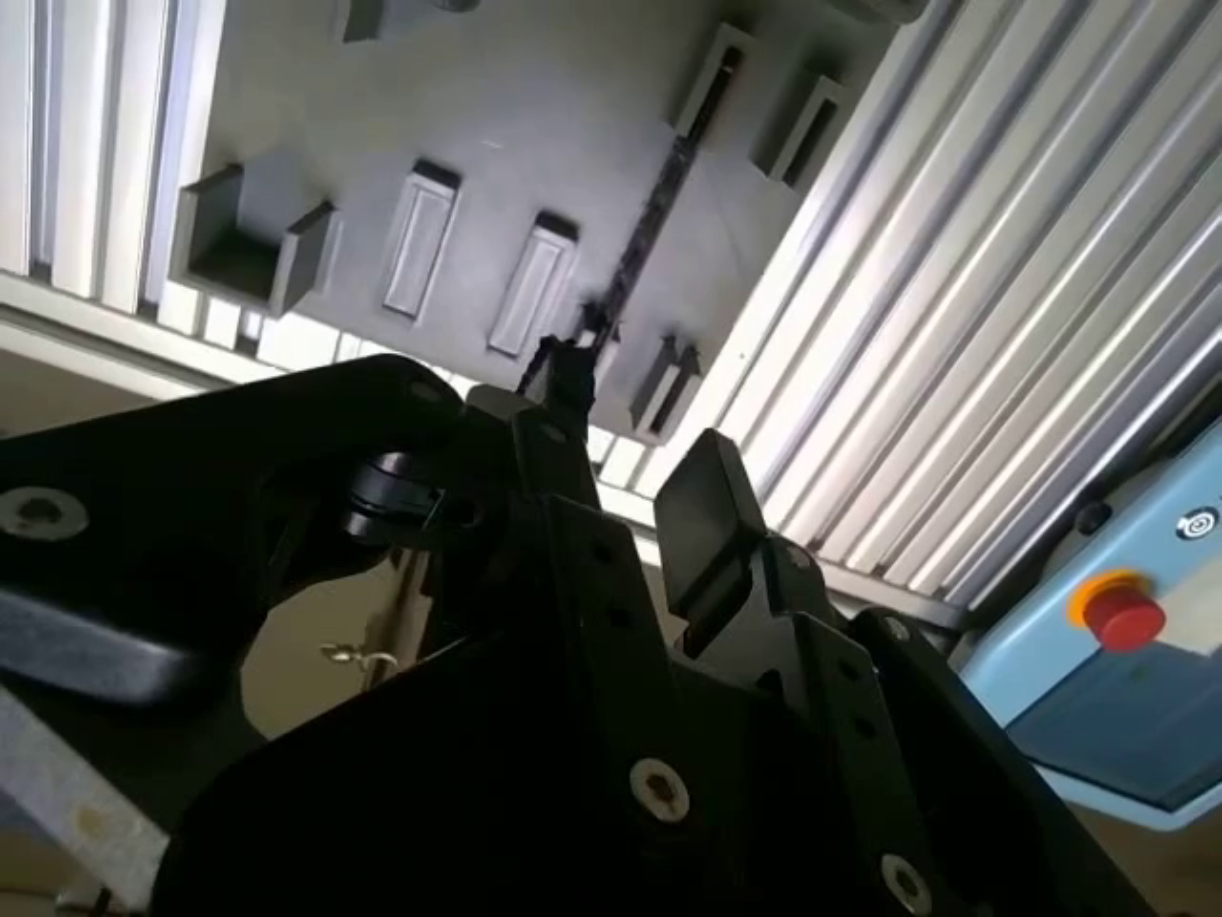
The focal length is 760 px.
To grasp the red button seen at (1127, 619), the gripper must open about 26 mm.
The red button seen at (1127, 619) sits 325 mm from the camera.
